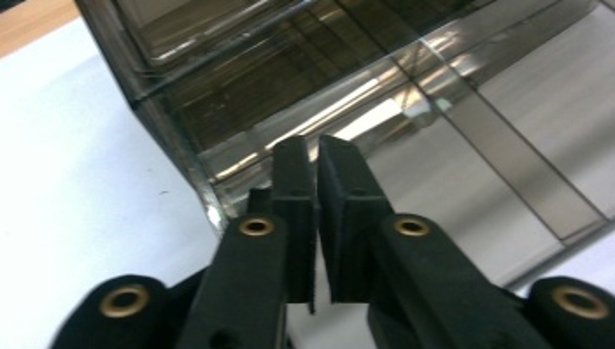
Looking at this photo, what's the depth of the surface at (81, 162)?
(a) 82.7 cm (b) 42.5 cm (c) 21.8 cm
(c) 21.8 cm
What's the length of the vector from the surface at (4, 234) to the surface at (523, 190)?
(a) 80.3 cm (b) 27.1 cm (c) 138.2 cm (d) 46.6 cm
(b) 27.1 cm
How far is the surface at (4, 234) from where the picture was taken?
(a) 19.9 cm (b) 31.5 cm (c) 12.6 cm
(a) 19.9 cm
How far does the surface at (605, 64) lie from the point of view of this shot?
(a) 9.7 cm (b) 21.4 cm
(b) 21.4 cm
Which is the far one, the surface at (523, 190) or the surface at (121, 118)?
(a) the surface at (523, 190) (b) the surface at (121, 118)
(b) the surface at (121, 118)
